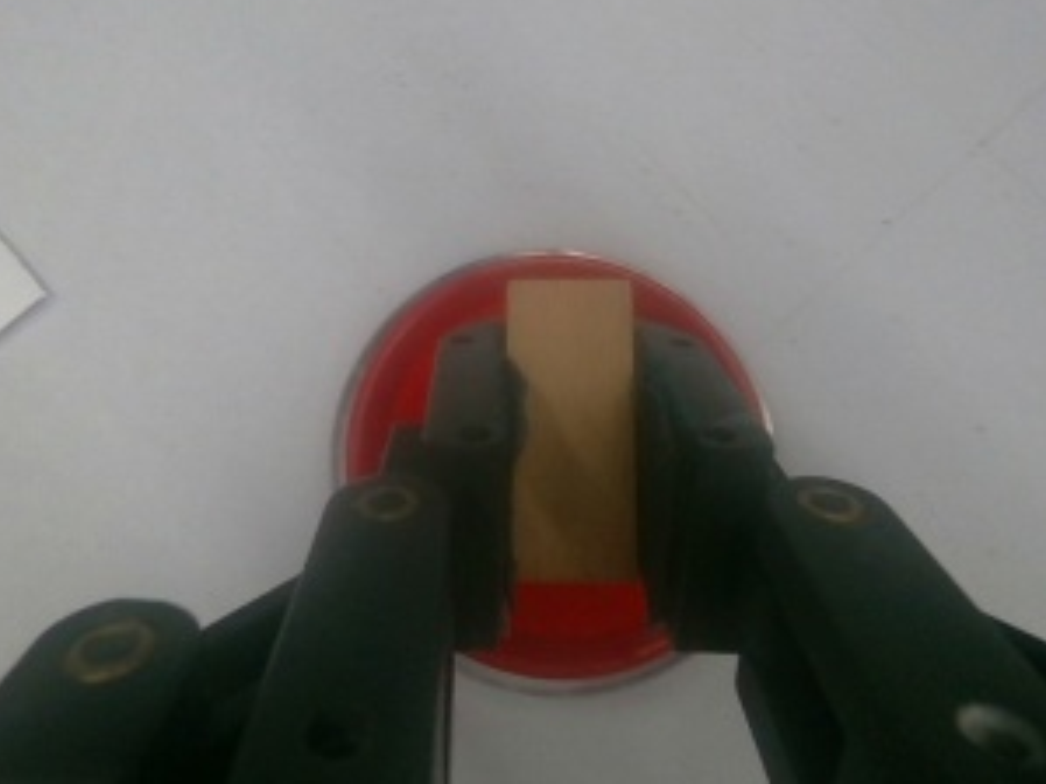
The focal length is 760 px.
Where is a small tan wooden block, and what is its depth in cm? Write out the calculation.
Pixel: (568, 327)
Edges: (569, 280), (575, 578)
Span in pixels = sqrt((575 - 569)**2 + (578 - 280)**2) = 298 px
Actual span ~ 3.8 cm
Distance = focal length * actual span / span in pixels = 760 * 3.8 / 298 = 9.7 cm
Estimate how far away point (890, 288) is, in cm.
16.5
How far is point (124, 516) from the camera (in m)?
0.140
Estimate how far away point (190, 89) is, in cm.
16.8
